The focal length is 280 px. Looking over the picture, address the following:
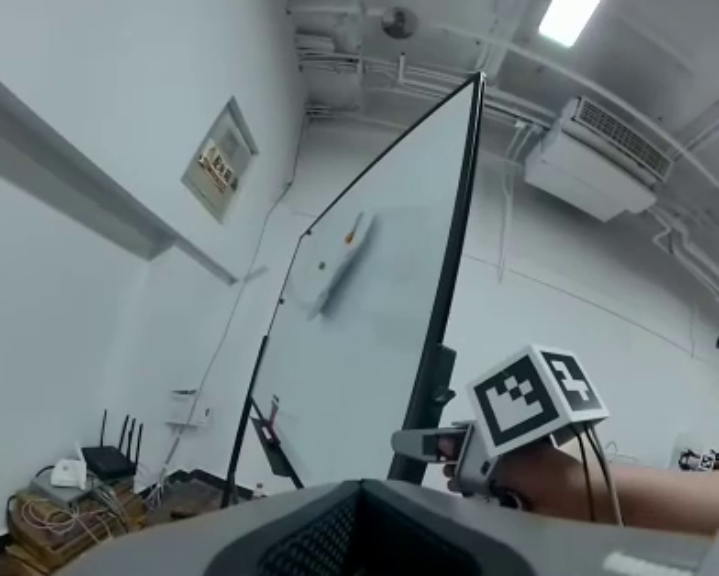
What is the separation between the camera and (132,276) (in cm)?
111.8

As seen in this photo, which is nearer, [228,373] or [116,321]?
[116,321]

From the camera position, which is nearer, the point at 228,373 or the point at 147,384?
the point at 147,384

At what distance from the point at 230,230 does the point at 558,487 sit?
1.880 metres

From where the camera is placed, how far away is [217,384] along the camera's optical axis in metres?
1.774

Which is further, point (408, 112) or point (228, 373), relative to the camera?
point (408, 112)

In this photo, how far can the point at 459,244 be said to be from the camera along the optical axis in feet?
1.176

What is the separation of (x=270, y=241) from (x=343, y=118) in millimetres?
1282

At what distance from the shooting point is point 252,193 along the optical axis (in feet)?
6.028

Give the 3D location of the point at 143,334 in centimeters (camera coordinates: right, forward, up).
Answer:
(-108.3, 118.0, -18.9)

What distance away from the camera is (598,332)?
1.959 metres

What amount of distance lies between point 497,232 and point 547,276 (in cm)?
56.0

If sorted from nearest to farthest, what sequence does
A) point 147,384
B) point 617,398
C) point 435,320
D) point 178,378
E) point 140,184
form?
point 435,320 < point 140,184 < point 147,384 < point 178,378 < point 617,398

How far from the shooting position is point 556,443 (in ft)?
0.524

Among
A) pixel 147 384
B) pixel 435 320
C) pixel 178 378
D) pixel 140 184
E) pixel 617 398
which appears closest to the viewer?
pixel 435 320

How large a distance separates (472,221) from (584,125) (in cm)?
110.1

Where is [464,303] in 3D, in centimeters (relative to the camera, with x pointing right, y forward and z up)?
(79.1, 201.0, -10.0)

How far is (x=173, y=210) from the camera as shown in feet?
3.778

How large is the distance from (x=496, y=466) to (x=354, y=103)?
2.702 metres

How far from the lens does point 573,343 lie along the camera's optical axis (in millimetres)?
1929

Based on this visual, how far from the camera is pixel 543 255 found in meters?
2.140

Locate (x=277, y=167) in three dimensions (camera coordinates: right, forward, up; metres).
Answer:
(-0.622, 2.099, 0.944)

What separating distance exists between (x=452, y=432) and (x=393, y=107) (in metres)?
2.802
